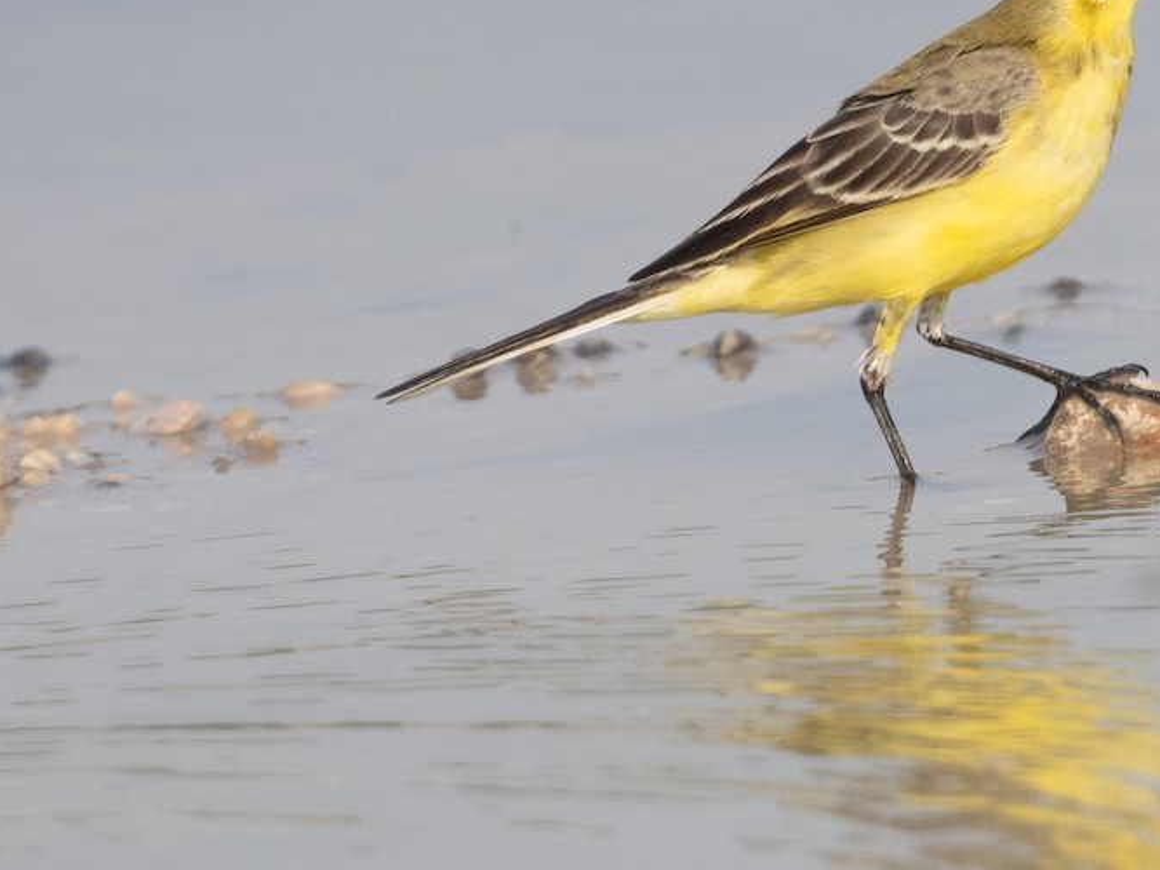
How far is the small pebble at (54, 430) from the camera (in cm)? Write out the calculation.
Endpoints: (20, 428), (81, 428)
Actual size ≈ 21.7 cm
Size in pixels = 81 - 20 = 61 px
Focal length ≈ 3070 px
Depth = focal length · actual size / size in pixels = 3070 · 21.7 / 61 = 1092.1 cm
